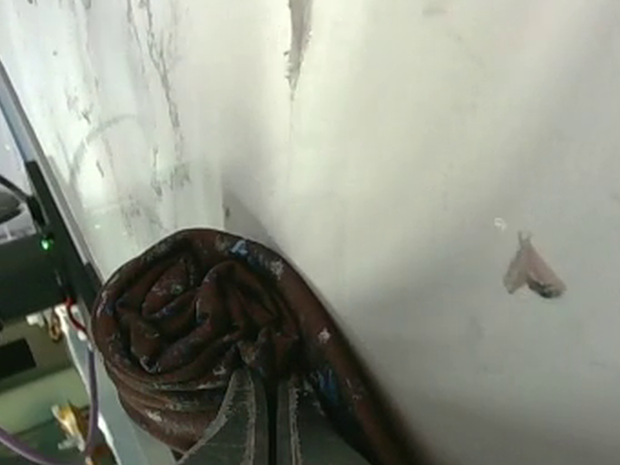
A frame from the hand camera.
* **camera range to the spot at column 419, row 71:** 88 millimeters
* **the spot at column 33, row 37 camera range:** 382 millimeters
* **front-most of the spot at column 386, row 409, the spot at column 546, row 60:** The spot at column 546, row 60
